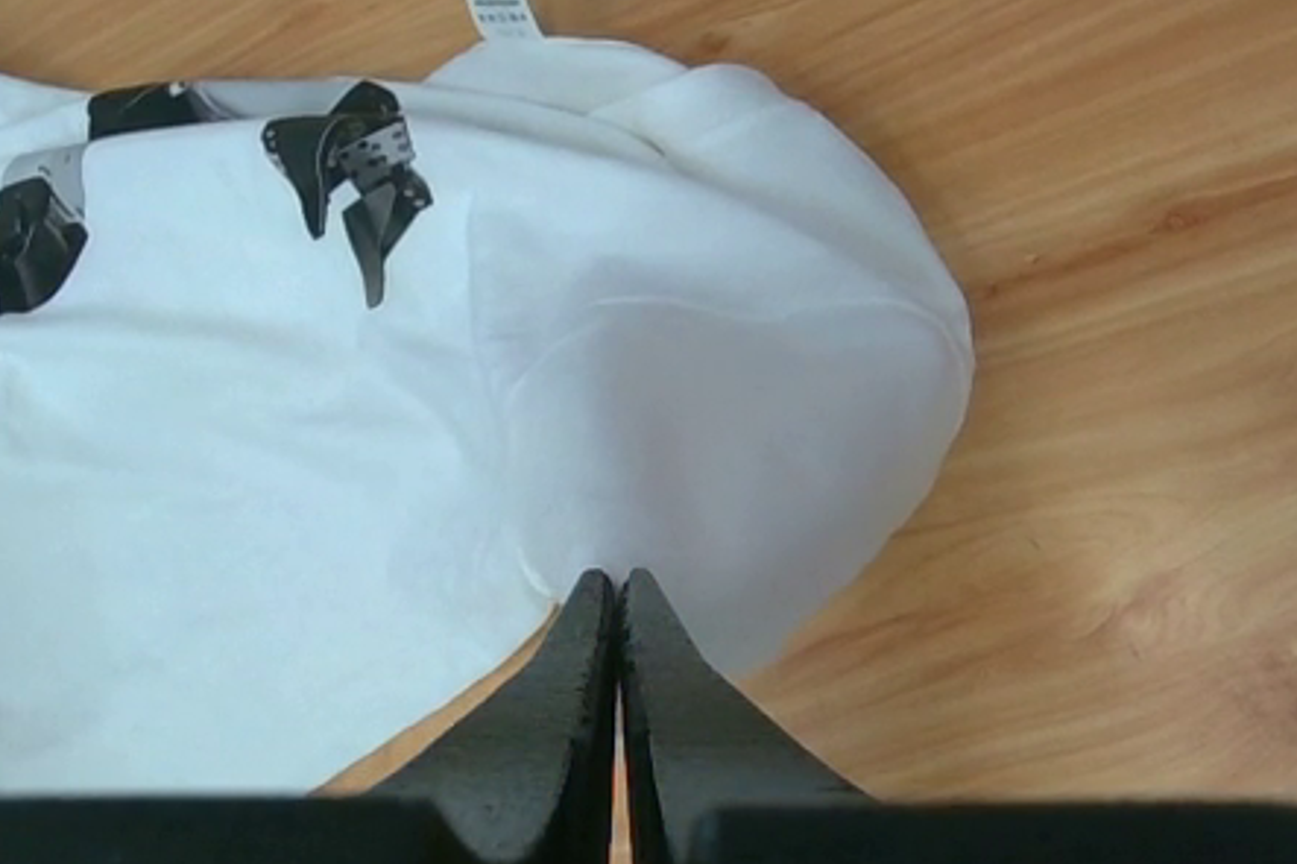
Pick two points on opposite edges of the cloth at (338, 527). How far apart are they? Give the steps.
Physical size ≈ 25.3 cm
Endpoints: (338, 80), (338, 768)
Size in the image = 768 - 80 = 688 px
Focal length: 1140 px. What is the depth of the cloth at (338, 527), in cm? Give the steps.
Depth = focal length × physical size / size in the image = 1140 × 25.3 / 688 = 41.9 cm
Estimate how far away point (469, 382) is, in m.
0.385
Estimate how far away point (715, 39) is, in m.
0.386
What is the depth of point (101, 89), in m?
0.481
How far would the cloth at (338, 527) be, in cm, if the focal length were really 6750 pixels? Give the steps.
Depth = focal length × physical size / size in the image = 6750 × 25.3 / 688 = 248.2 cm
